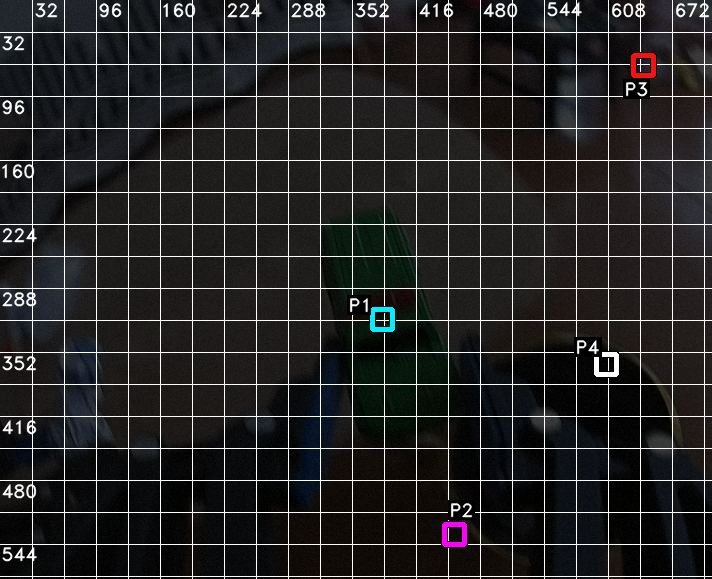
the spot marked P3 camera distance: 36.6 inches
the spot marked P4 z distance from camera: 14.7 inches
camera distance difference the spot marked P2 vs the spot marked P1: 16.3 inches
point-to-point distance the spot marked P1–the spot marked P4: 15.1 inches
